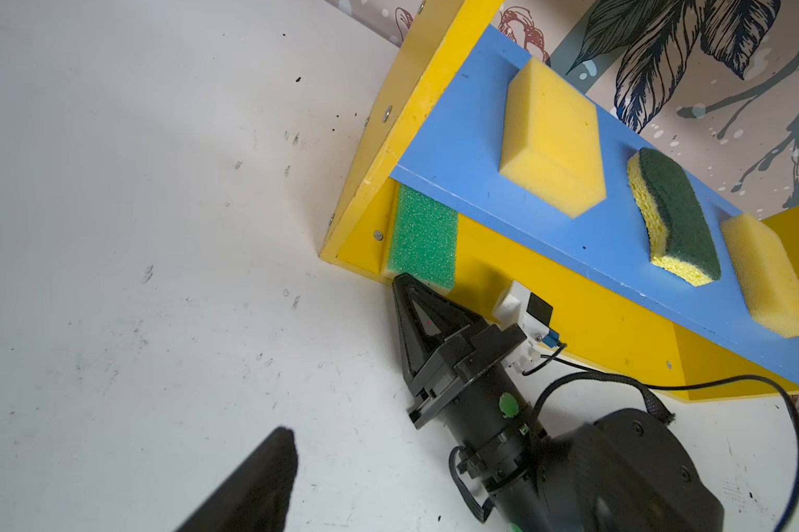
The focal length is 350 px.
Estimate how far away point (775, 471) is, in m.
0.51
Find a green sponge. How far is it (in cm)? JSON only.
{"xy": [421, 237], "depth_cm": 33.0}
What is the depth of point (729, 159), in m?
0.62
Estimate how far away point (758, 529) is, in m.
0.45
